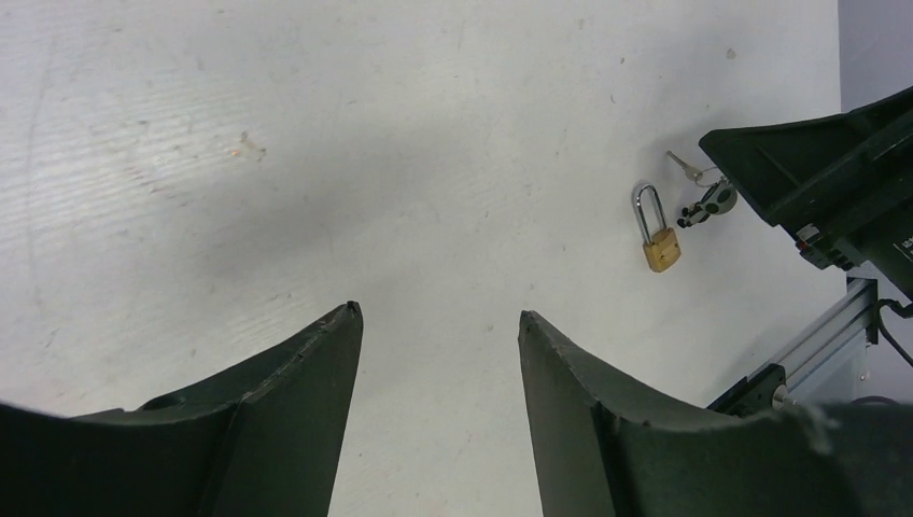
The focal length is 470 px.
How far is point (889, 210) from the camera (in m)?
0.238
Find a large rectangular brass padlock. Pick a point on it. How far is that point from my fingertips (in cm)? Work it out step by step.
Where the fingertips would meet: at (437, 317), depth ≈ 14.9 cm
Large rectangular brass padlock: at (660, 242), depth ≈ 37.9 cm
Forward = object depth - fingertip depth = 37.9 - 14.9 = 23.0 cm
Right of the fingertips ≈ 17.4 cm
Down from the fingertips ≈ -3.4 cm
Total distance = sqrt(forward^2 + right^2 + down^2) = sqrt(23.0^2 + 17.4^2 + (-3.4)^2) = 29.0 cm
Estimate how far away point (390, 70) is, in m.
0.264
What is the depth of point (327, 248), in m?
0.262
